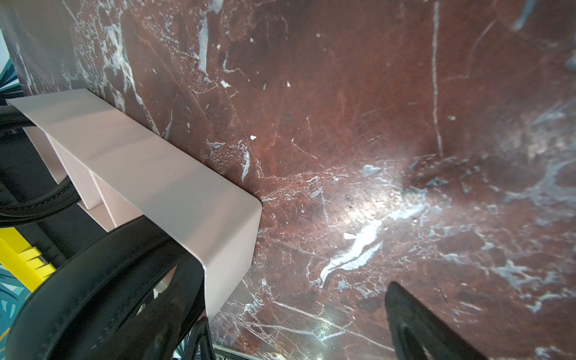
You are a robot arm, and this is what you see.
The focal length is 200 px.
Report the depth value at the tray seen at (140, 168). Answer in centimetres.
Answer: The camera is 18.0 centimetres from the tray seen at (140, 168).
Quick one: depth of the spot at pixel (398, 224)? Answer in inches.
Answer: Close to 5.0 inches.
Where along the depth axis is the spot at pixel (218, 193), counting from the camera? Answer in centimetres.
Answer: Roughly 18.0 centimetres.
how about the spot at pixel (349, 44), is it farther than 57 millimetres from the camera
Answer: yes
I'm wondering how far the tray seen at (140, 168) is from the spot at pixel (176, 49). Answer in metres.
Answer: 0.099 metres
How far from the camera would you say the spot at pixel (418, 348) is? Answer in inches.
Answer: 3.1 inches, roughly.
